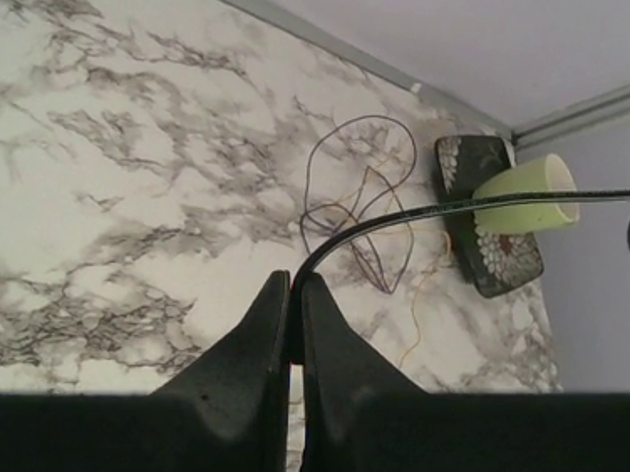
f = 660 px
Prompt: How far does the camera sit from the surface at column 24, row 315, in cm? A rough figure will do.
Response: About 38 cm

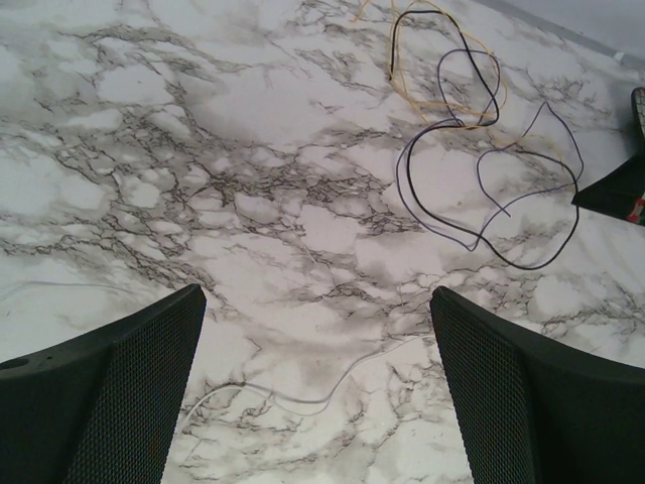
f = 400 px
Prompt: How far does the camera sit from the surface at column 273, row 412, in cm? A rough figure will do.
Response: About 31 cm

